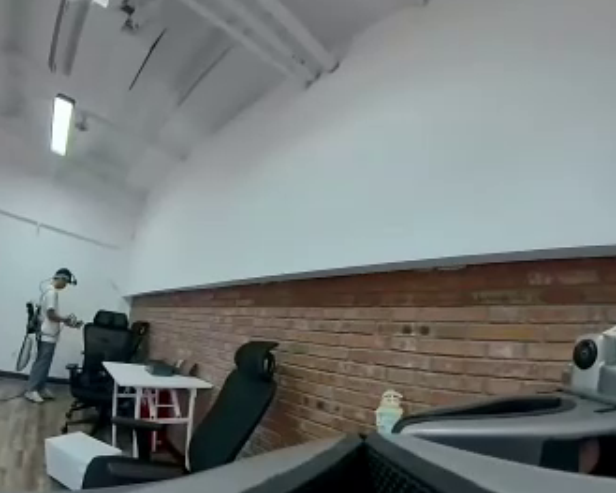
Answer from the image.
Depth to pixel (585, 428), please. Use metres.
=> About 0.07 meters
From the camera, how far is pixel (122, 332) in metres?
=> About 2.81 meters
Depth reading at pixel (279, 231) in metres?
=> About 1.53 meters
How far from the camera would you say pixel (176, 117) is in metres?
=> About 2.96 meters
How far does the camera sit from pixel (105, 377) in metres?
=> About 2.24 meters
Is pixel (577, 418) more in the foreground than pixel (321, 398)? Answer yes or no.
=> Yes
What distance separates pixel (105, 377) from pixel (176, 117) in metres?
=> About 2.68 meters
